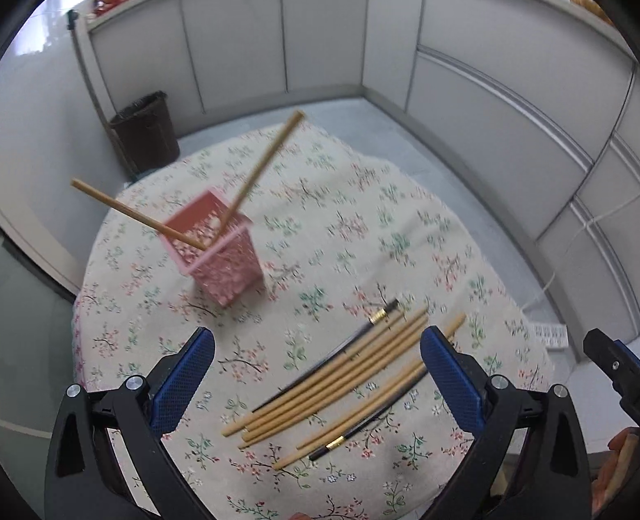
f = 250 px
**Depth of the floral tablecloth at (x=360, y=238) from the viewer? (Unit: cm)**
around 32.9 centimeters

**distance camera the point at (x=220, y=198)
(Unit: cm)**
around 23.6 centimeters

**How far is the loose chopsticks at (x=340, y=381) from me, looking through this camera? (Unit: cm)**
around 23.3 centimeters

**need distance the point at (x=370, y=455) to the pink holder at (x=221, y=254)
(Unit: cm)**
around 24.3 centimeters

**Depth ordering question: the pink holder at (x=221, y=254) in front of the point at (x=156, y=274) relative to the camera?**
yep

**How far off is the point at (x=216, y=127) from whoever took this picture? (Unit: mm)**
around 1005 millimeters

